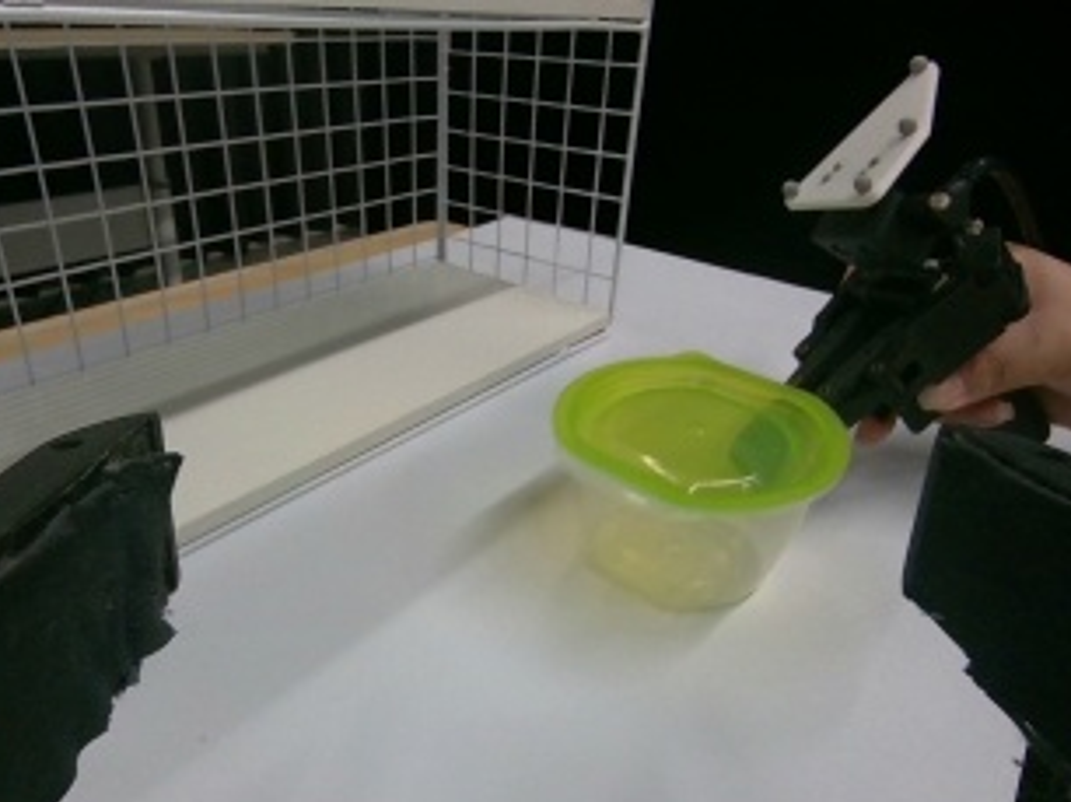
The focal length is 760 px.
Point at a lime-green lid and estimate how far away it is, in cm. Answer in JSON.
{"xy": [712, 439], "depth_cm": 28.4}
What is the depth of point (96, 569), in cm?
7.4
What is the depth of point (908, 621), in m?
0.283
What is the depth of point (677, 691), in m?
0.250
